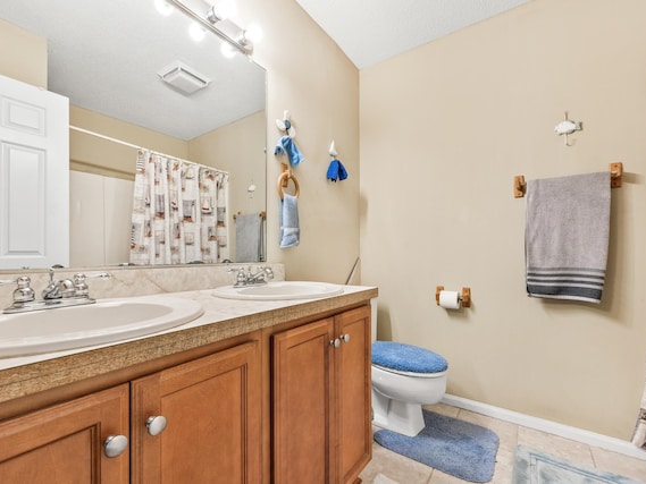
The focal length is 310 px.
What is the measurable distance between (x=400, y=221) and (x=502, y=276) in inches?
28.6

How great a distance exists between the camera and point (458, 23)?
191 centimetres

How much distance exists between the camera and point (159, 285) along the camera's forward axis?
1135 millimetres

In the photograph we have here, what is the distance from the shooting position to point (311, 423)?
3.22 ft

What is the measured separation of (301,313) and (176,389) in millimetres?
400

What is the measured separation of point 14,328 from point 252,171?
41.1 inches

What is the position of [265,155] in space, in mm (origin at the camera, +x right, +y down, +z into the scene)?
(-297, -443, 1580)

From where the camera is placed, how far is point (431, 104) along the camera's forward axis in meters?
2.06

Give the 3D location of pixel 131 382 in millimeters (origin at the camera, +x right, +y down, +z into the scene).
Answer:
(-342, 251, 551)

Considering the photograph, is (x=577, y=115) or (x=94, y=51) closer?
(x=94, y=51)

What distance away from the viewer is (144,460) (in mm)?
558

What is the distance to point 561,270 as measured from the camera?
1.58 m

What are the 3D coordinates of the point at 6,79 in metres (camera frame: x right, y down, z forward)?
(-0.85, -0.44, 0.84)

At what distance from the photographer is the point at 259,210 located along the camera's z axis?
1551mm

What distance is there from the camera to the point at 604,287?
1.54 m

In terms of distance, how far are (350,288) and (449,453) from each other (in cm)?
99

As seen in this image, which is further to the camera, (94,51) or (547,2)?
(547,2)

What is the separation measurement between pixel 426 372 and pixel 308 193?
3.86 feet

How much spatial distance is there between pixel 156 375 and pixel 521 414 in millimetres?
1997

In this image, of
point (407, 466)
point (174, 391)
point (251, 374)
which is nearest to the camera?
point (174, 391)

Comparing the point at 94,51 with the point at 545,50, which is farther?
the point at 545,50

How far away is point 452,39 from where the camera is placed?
199 centimetres

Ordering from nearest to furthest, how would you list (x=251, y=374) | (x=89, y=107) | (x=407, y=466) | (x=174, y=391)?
(x=174, y=391) → (x=251, y=374) → (x=89, y=107) → (x=407, y=466)
